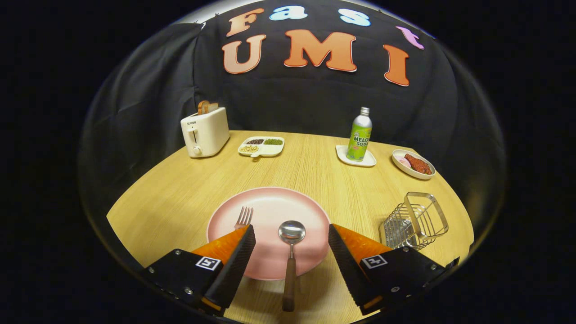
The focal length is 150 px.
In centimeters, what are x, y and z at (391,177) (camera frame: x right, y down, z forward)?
(30.7, 3.1, 37.9)

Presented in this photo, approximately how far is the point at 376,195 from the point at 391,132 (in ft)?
1.902

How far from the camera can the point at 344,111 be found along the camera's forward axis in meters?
0.675

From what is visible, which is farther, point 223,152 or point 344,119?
point 344,119

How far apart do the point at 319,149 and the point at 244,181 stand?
31.3cm

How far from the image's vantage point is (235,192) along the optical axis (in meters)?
0.324

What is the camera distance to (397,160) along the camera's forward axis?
41.1 centimetres

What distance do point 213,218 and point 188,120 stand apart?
15.28 inches

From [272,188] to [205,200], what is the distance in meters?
0.162

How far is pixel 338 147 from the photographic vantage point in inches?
21.11

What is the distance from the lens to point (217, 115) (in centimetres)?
45.3

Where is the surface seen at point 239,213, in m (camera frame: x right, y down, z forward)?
(-0.100, 0.099, 0.261)

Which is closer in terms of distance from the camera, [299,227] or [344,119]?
[299,227]

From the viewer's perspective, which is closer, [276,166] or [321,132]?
[276,166]

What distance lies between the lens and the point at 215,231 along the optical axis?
0.208 metres

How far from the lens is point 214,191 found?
320 millimetres

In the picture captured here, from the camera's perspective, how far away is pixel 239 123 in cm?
87.8
